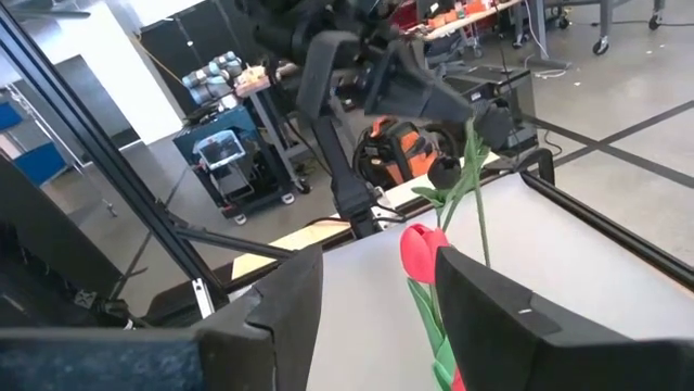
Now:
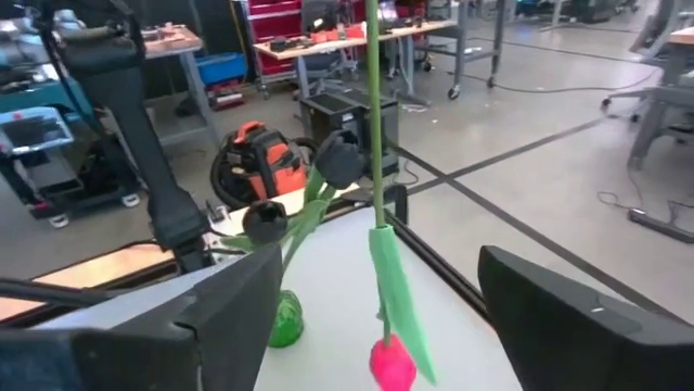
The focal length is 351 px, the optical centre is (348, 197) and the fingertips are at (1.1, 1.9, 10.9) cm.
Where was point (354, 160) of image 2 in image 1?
[506, 121]
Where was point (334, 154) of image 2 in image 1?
[490, 119]
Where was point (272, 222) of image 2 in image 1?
[452, 169]
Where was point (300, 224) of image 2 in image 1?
[459, 185]
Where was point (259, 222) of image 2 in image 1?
[443, 170]
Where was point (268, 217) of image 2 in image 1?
[449, 165]
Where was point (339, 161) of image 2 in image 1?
[495, 124]
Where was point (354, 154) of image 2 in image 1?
[506, 117]
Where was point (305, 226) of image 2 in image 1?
[462, 188]
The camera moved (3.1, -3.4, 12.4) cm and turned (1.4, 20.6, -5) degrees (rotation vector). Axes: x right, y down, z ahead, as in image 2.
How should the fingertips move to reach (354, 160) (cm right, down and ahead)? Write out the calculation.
In image 1: (506, 121)
Lens distortion: small, but the shift is too small to rely on once the turn is undone
Depth ~ 30.8 cm
Right of the camera = (x - centre x) * depth / focal length = (354 - 348) * 30.8 / 351 = 0.5 cm
Down from the camera = (y - centre y) * depth / focal length = (160 - 197) * 30.8 / 351 = -3.2 cm
Offset = (right, down, depth) - fingertips = (0.5, -3.2, 30.8) - (1.1, 1.9, 10.9) = (-0.6, -5.1, 19.9) cm
Between the fingers? no
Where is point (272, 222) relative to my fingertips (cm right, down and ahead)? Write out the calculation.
In image 1: (452, 169)
Lens distortion: small
With the camera's turn undone = (452, 169) rotated by (-1.4, -20.6, 5) degrees = (325, 182)
Shift in x = 325 - 272 = 53 px
Pixels from centre = 325 - 348 = -23 px
Depth = (focal length * move right - pixels from centre * move ahead) / shift = (351 * 3.1 - (-23) * 12.4) / 53 = (1088.1 - (-285.2)) / 53 = 1373.3 / 53 = 25.9 cm
Right of the camera = (x - centre x) * depth / focal length = (272 - 348) * 25.9 / 351 = -5.6 cm
Down from the camera = (y - centre y) * depth / focal length = (222 - 197) * 25.9 / 351 = 1.8 cm
Offset = (right, down, depth) - fingertips = (-5.6, 1.8, 25.9) - (1.1, 1.9, 10.9) = (-6.7, -0.1, 15.0) cm
Between the fingers? no
